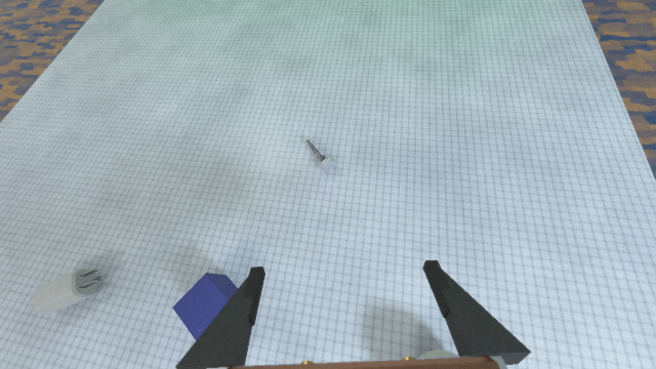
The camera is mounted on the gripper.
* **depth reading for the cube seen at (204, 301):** 21.4 centimeters.
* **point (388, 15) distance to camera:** 40.7 centimeters.
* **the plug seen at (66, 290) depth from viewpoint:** 24.3 centimeters.
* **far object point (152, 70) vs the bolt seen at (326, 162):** Point (152, 70).
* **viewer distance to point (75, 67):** 44.1 centimeters.
